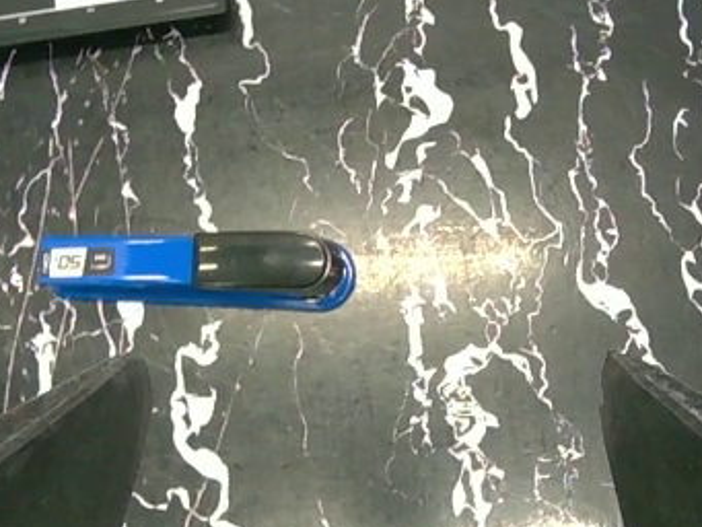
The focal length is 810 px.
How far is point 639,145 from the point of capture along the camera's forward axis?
16.61 inches

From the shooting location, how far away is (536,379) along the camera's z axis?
410 mm

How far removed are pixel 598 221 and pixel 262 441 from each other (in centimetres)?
20.7

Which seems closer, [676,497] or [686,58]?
[676,497]

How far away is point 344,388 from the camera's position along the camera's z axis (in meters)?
0.41

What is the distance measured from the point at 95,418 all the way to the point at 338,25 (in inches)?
13.61

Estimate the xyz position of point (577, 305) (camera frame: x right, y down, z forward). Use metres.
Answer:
(0.117, 0.022, 0.414)

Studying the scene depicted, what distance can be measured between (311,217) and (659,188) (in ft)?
0.60

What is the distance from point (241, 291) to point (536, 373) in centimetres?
15.6

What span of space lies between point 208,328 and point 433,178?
0.14 metres

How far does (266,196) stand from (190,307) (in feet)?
0.23

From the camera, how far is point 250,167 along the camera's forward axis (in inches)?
16.79

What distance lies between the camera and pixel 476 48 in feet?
1.41

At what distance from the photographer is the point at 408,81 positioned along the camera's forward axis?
42.9 cm

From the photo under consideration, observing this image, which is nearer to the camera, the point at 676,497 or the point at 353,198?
the point at 676,497

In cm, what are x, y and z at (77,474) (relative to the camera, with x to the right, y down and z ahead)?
(-3.9, 3.0, 11.7)

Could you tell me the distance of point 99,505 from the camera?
12.6cm

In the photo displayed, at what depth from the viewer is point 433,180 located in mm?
423

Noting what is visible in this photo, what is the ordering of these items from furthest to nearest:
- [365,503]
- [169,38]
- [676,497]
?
[169,38]
[365,503]
[676,497]

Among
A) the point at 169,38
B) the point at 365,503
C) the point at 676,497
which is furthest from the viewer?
the point at 169,38

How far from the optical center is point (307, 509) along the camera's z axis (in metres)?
0.41

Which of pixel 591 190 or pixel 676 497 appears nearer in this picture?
pixel 676 497

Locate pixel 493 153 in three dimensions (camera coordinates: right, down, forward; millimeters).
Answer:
(75, -58, 424)
